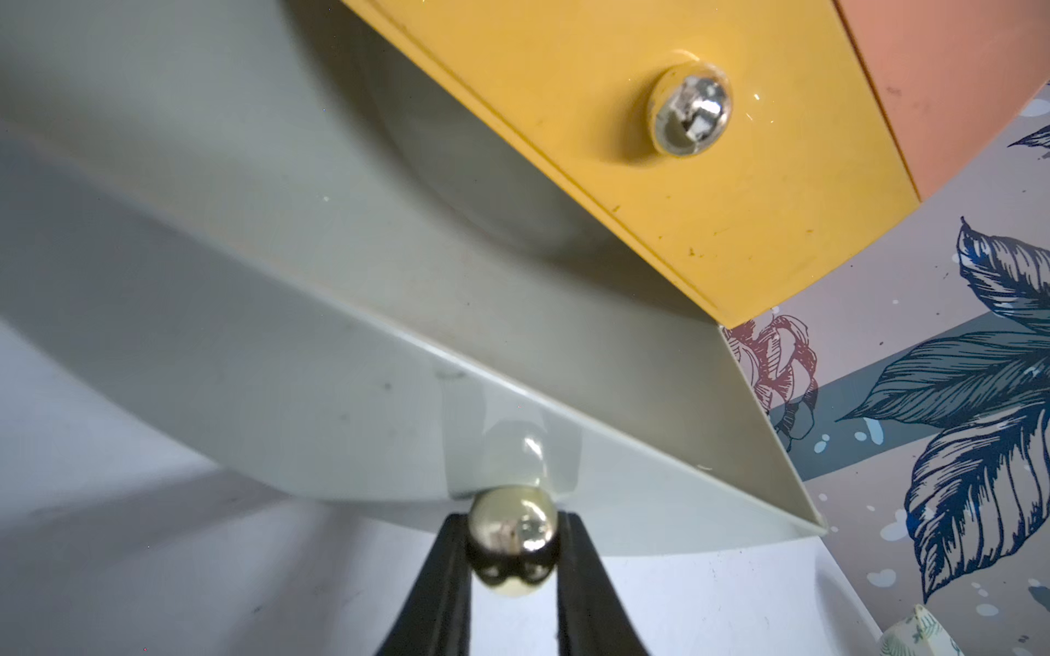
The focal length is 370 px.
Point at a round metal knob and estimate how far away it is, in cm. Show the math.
Pixel: (690, 101)
Endpoints: (648, 109), (730, 109)
Apparent span = 730 - 648 = 82 px
Real span ~ 2.1 cm
Distance from the camera = focal length * real span / apparent span = 370 * 2.1 / 82 = 9.5 cm
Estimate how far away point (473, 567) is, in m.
0.08
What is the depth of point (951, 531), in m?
0.39
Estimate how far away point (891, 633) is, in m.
0.29
